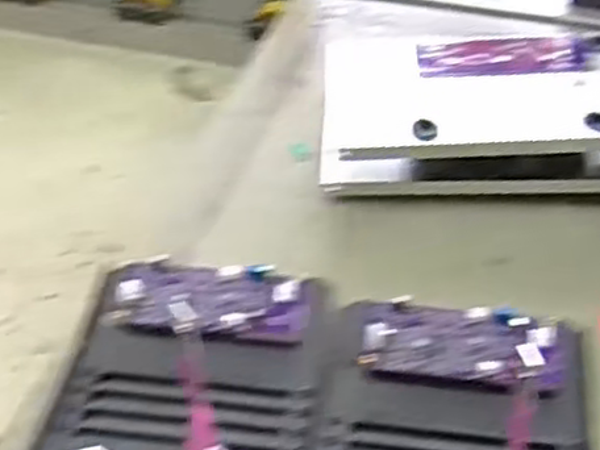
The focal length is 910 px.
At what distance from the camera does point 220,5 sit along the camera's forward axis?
97.9cm

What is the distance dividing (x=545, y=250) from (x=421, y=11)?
14.99 inches

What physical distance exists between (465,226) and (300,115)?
179 mm

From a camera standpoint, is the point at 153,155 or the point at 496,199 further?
the point at 153,155

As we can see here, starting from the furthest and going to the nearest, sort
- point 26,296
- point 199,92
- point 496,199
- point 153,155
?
1. point 199,92
2. point 153,155
3. point 26,296
4. point 496,199

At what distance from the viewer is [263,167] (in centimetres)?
72.7

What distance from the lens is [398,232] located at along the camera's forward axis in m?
0.679

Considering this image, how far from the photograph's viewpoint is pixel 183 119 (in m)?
0.841

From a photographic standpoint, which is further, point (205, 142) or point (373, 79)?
point (205, 142)

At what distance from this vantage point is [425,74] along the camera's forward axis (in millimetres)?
714

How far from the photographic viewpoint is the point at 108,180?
0.803 meters

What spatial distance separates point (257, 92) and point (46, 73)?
297 mm

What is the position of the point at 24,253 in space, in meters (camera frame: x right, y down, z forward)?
(-0.230, 0.023, 0.767)

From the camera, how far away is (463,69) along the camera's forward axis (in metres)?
0.715

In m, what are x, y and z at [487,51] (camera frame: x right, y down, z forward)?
(0.149, -0.138, 0.724)

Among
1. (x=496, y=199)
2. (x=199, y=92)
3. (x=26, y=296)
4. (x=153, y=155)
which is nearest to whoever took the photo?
(x=496, y=199)

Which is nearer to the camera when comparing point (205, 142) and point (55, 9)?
point (205, 142)

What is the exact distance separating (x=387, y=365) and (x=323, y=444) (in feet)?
0.200

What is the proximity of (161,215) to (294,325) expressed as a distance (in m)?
0.213

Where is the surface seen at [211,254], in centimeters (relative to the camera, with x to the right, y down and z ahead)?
(-6.4, 2.1, 66.4)

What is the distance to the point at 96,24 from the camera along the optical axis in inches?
39.98

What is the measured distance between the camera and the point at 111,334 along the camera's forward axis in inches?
22.59

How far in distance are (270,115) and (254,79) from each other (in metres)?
0.074
